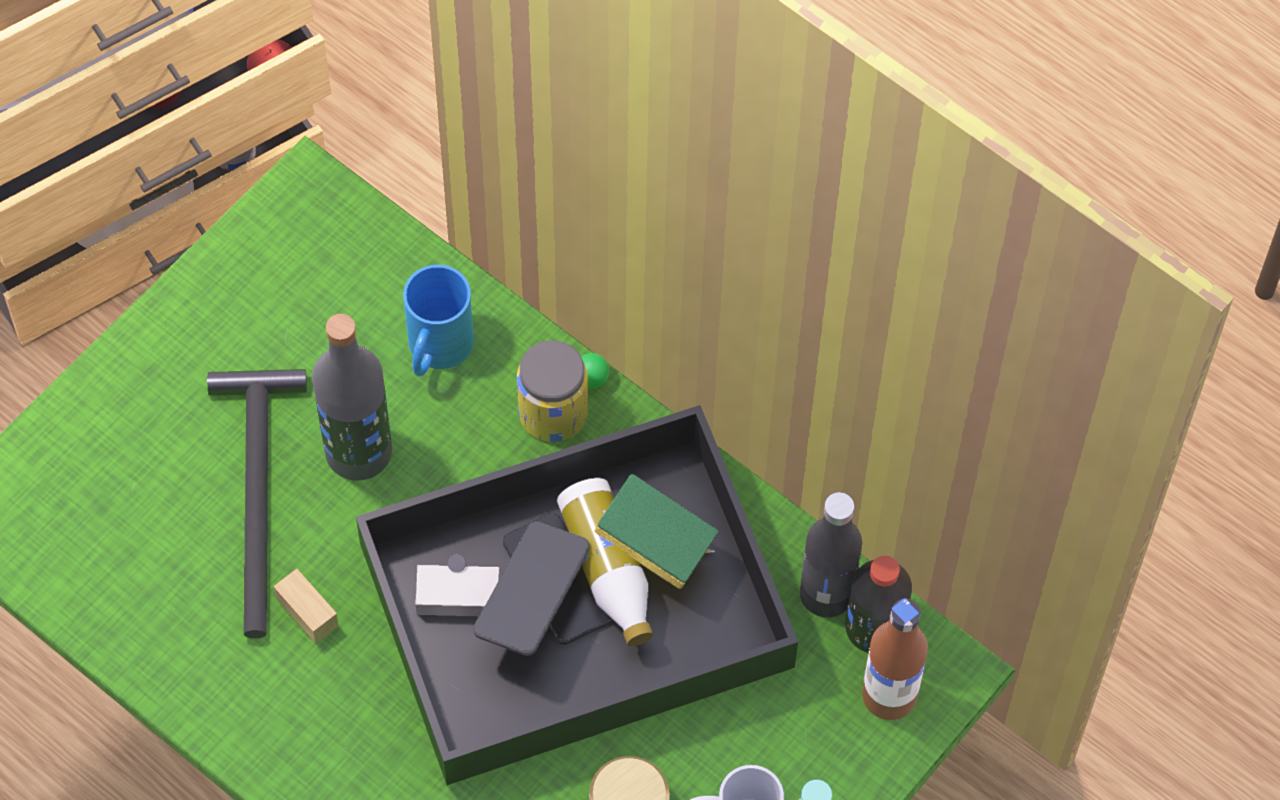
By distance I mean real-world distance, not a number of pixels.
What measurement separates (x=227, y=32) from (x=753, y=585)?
1116mm

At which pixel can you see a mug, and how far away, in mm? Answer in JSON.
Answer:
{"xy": [438, 318], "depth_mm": 4011}

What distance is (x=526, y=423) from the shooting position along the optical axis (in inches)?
154.73

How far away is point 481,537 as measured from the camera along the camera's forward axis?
3.892 m

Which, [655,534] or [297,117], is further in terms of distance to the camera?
[297,117]

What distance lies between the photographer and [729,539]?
389.4 cm

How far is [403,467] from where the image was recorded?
154.81 inches

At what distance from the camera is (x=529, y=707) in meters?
3.804

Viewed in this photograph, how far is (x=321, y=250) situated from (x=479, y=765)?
0.668 meters

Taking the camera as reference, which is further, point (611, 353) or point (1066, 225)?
point (611, 353)

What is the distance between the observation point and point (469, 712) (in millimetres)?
3801

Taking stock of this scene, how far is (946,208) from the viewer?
3.681 meters

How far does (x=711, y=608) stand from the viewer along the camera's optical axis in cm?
385.7

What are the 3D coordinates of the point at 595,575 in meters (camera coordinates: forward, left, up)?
(3.817, 0.048, -0.190)

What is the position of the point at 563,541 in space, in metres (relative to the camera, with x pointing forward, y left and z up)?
(3.824, 0.083, -0.154)

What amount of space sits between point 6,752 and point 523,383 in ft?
3.733

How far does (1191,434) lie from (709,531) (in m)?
1.214

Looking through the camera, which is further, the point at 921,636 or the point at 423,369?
the point at 423,369
